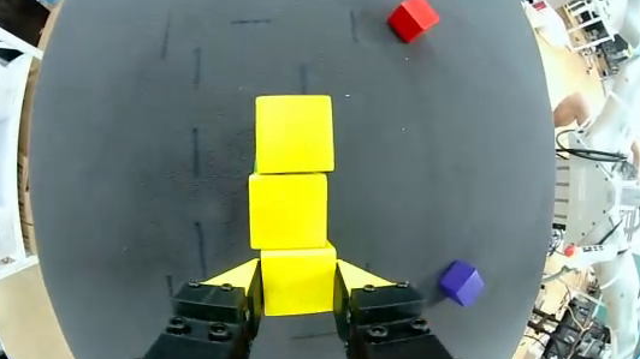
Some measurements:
[request] Would a block dropped immediately to the image-left of the red cube at pixel (414, 17) crowd the space between the red cube at pixel (414, 17) and the yellow cube at pixel (294, 125)?
[reply] Yes.
[request] If the yellow cube at pixel (294, 125) and the red cube at pixel (414, 17) are sorted by x with reverse=False, which ends up last, the yellow cube at pixel (294, 125) or the red cube at pixel (414, 17)?
[reply] The red cube.
[request] Turn the image a quarter turn anticlockwise: which of the purple cube at pixel (460, 282) or the yellow cube at pixel (294, 125) is then nearer the right-hand edge?
[reply] The purple cube.
[request] In a depth map from this camera where larger values mean farther, would the purple cube at pixel (460, 282) have a smaller value than the yellow cube at pixel (294, 125)?
[reply] No.
